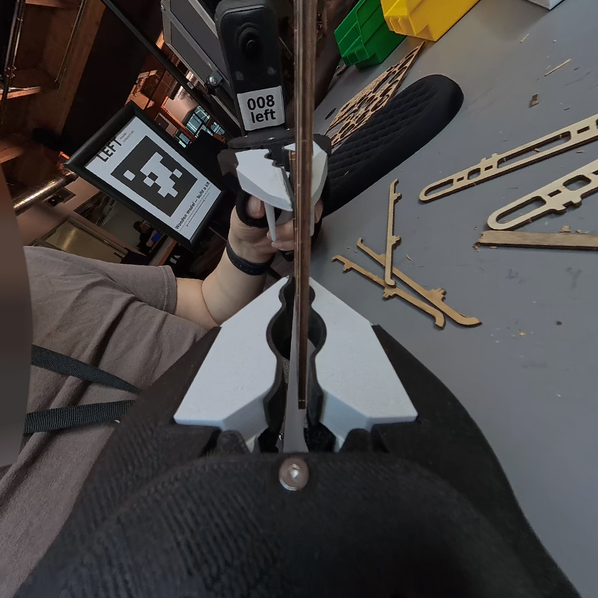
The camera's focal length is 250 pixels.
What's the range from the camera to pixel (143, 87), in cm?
490.2 cm

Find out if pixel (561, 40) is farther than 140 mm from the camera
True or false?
true

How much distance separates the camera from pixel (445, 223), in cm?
16.9 cm

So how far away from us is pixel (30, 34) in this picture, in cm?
334.0 cm

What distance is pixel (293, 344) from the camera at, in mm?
218 mm

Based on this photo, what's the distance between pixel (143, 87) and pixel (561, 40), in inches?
273.5 in

